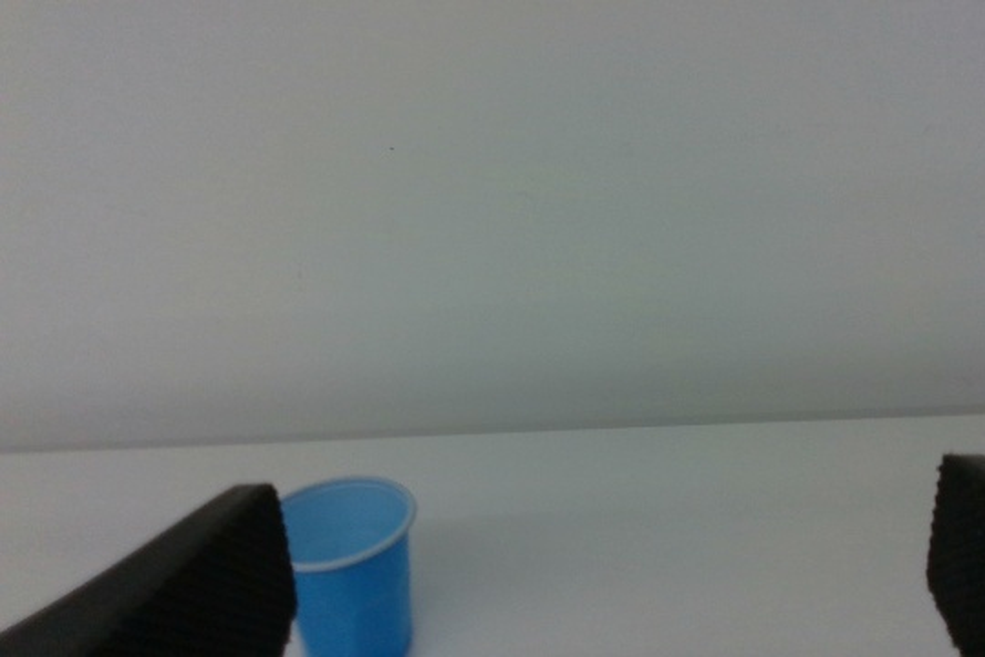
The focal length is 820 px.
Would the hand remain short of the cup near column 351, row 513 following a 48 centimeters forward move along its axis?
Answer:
No.
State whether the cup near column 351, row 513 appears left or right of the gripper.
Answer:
Left.
